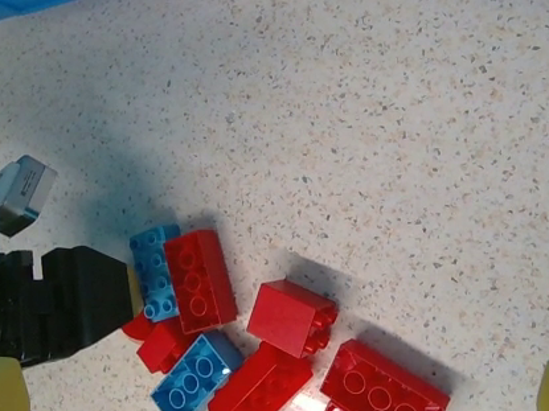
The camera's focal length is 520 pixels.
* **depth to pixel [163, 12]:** 15.6 inches
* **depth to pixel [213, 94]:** 14.6 inches
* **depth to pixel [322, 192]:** 13.0 inches
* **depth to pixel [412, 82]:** 12.1 inches
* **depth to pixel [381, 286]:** 12.2 inches
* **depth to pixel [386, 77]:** 12.3 inches
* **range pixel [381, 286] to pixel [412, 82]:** 4.8 inches
